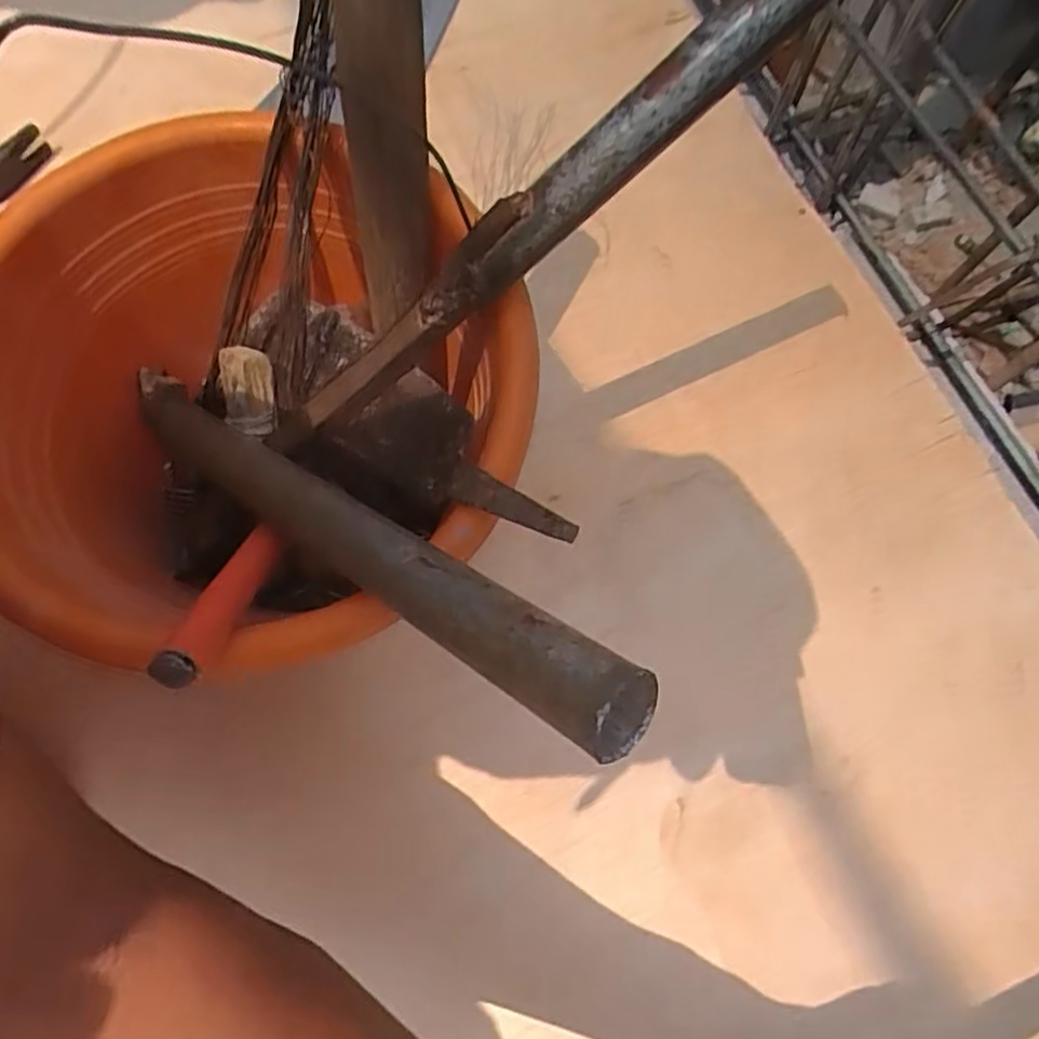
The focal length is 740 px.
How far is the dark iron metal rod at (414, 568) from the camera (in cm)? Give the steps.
Edge pixels: (143, 417), (647, 728)
True size ≈ 25.1 cm
Apparent size = √((647 − 143)² + (728 − 417)²) = 592 px
Depth = focal length × true size / apparent size = 740 × 25.1 / 592 = 31.4 cm
